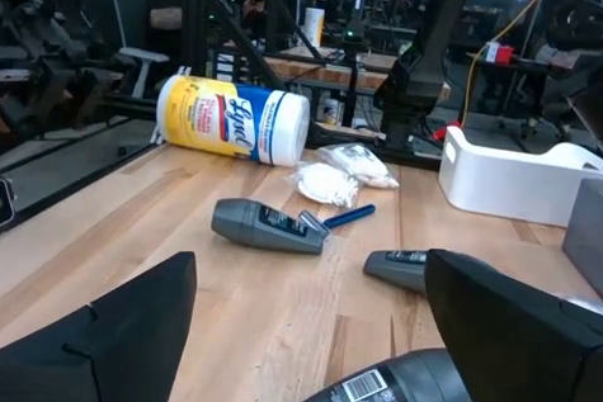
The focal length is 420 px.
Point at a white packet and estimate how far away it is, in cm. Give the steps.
Position in the image: (349, 156)
Endpoints: (330, 146), (398, 183)
Span in pixels = √((398 − 330)² + (183 − 146)²) = 77 px
Real span ≈ 10.8 cm
Depth = focal length × real span ÷ span in pixels = 420 × 10.8 ÷ 77 = 58.9 cm
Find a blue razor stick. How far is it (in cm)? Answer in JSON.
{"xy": [352, 216], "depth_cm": 48.7}
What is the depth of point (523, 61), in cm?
342.6
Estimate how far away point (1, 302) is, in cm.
30.7
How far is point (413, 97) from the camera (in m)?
0.64
